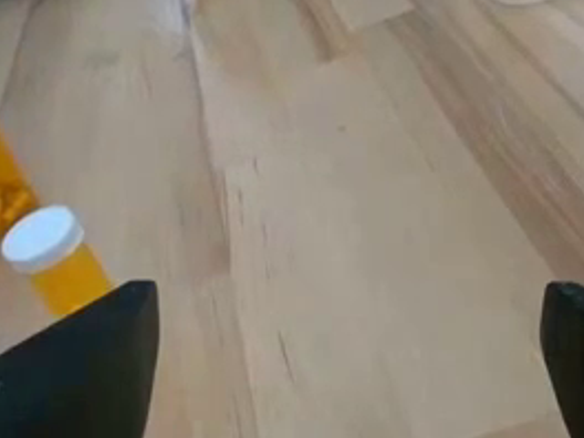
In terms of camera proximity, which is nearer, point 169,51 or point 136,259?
point 136,259

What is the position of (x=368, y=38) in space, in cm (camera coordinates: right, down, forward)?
(4.3, -10.2, 40.3)

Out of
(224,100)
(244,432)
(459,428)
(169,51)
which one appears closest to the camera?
(459,428)

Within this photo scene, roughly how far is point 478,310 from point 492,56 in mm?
162

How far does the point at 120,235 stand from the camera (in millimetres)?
333

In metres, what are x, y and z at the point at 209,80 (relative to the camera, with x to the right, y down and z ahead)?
(-0.049, -0.082, 0.422)

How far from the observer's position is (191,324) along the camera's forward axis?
27.8 centimetres

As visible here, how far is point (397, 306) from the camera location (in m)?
0.255

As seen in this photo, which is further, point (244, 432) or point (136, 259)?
point (136, 259)

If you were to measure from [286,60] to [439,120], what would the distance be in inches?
4.70

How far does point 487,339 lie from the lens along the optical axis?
234 millimetres

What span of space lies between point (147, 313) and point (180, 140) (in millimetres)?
290

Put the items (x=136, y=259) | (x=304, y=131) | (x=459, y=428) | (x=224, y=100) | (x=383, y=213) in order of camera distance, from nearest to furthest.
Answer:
(x=459, y=428) < (x=383, y=213) < (x=136, y=259) < (x=304, y=131) < (x=224, y=100)

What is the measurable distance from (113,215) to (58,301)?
0.097m

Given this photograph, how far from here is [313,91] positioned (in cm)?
37.9

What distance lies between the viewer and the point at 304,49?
41.6cm

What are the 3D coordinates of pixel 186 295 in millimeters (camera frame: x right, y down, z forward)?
(-42, 30, 291)

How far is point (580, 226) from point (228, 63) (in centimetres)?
24.4

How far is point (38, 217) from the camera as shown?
248 mm

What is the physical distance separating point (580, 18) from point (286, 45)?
0.541ft

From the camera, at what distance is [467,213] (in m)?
0.279

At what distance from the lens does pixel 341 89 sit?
37.3 centimetres

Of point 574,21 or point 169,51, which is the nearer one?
point 574,21
